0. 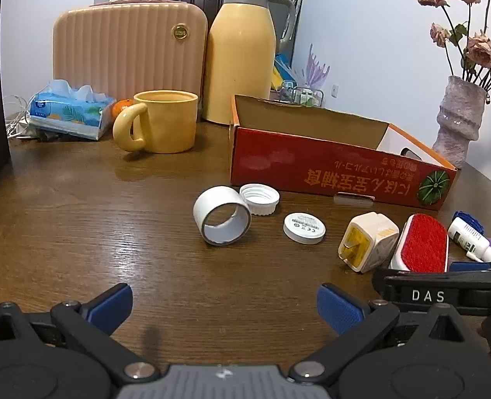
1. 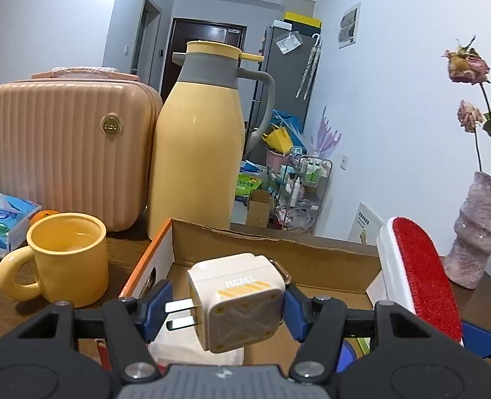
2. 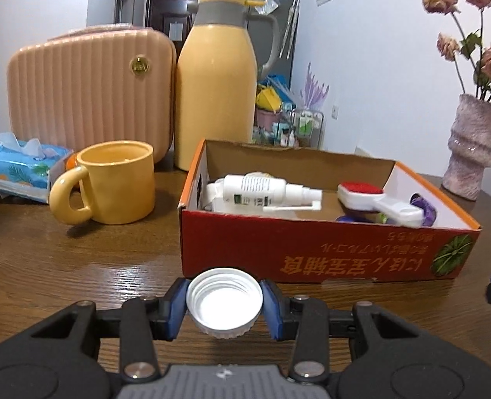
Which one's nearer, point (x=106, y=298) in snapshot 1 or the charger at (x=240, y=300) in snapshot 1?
charger at (x=240, y=300) in snapshot 1
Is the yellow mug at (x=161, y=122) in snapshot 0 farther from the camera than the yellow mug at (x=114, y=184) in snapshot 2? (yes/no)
yes
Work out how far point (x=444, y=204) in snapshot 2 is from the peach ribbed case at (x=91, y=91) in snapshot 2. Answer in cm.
53.3
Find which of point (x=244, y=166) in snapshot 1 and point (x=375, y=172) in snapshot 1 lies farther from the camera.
point (x=244, y=166) in snapshot 1
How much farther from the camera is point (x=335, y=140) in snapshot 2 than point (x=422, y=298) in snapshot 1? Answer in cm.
166.9
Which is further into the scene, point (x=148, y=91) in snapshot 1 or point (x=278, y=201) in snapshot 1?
point (x=278, y=201) in snapshot 1
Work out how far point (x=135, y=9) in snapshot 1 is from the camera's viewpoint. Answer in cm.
246.8
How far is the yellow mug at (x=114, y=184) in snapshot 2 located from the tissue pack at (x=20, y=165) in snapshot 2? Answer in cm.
16.3
